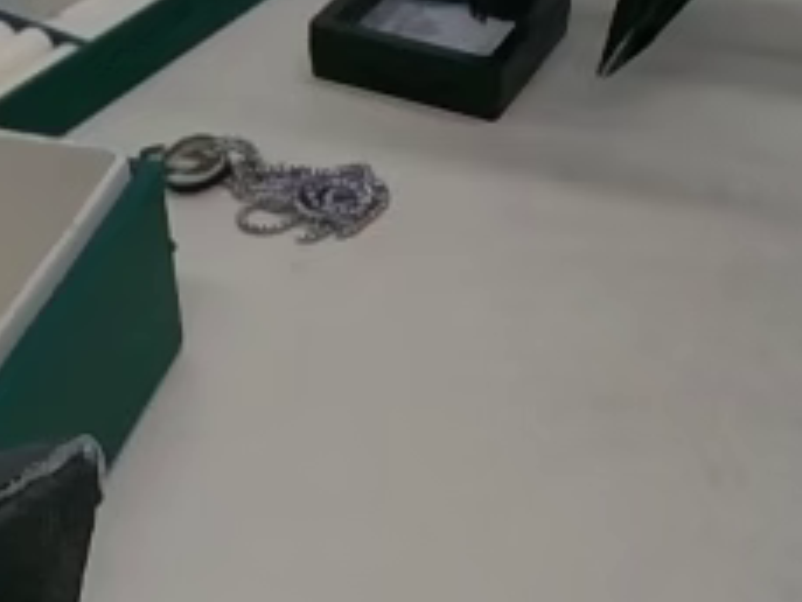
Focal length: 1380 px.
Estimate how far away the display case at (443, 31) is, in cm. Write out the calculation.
Real span ~ 7.4 cm
Edges: (331, 6), (550, 55)
Span in pixels = sqrt((550 - 331)**2 + (55 - 6)**2) = 224 px
Depth = focal length * real span / span in pixels = 1380 * 7.4 / 224 = 45.6 cm
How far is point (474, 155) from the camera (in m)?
0.426
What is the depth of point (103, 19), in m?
0.475
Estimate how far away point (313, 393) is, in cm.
34.8
